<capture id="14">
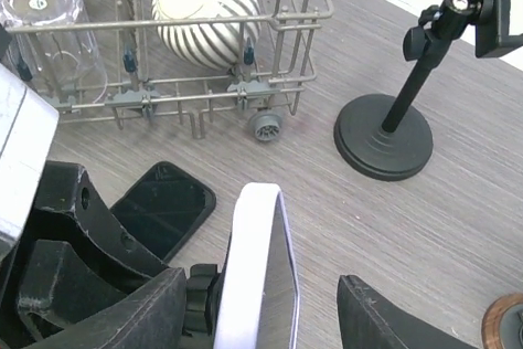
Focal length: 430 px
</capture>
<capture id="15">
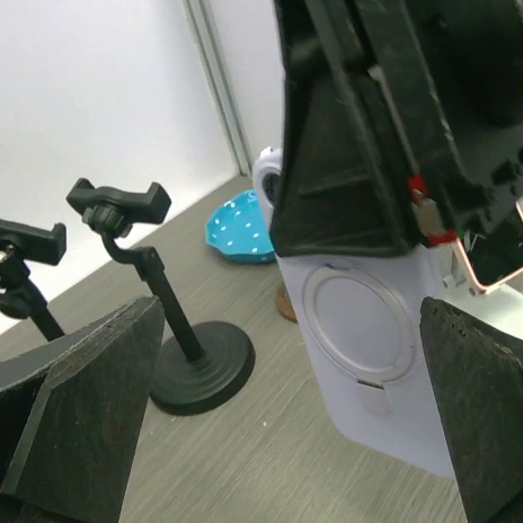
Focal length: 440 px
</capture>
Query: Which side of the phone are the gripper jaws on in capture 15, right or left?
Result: left
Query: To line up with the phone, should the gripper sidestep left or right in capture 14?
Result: left
